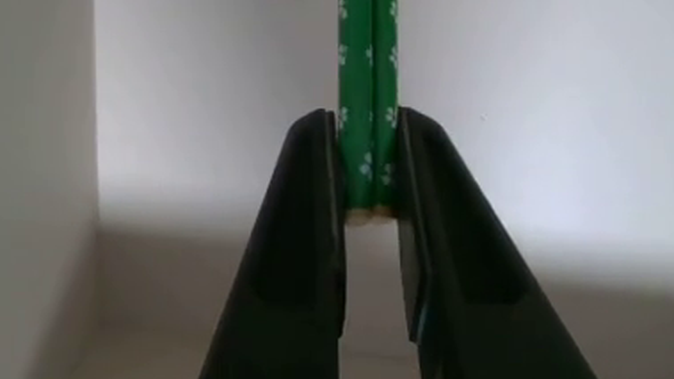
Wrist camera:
the depth at the surface at [673, 72]?
[1] 25 centimeters
[2] 12 centimeters

1

Depth estimate for the surface at [628, 32], please.
[1] 103 centimeters
[2] 39 centimeters
[3] 24 centimeters
[4] 63 centimeters

3

What distance separates the surface at [114, 278] from the camera?
[1] 16 centimeters
[2] 28 centimeters
[3] 48 centimeters

2

the surface at [4, 8] vs the surface at [128, 237], which is further away
[1] the surface at [4, 8]
[2] the surface at [128, 237]

2

the depth at the surface at [521, 225]?
[1] 27 centimeters
[2] 14 centimeters

1

What's the distance from my viewpoint to the surface at [664, 294]?
[1] 29 centimeters
[2] 16 centimeters

1

